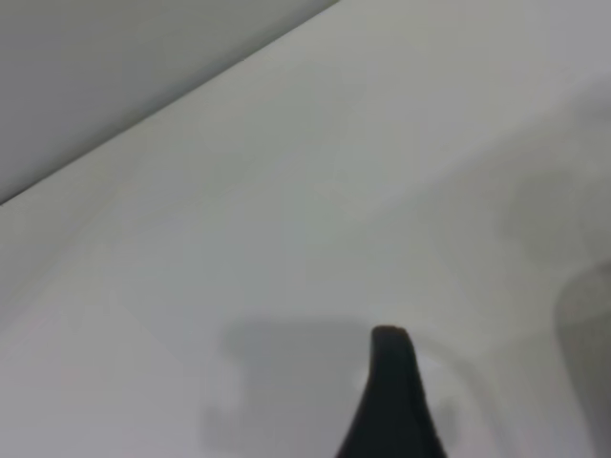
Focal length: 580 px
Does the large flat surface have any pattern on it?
No, it looks plain and smooth, with only some soft shadows on it.
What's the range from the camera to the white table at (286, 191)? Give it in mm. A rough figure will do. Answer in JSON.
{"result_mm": 431}
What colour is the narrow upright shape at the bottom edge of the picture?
Black
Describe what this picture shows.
A blurry close view of a plain pale surface with a straight diagonal edge at the upper left, soft shadows, a dark narrow shape at the bottom and part of a grey shape at the right edge.
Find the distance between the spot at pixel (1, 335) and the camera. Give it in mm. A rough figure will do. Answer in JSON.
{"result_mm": 417}
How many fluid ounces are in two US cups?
16 fluid ounces
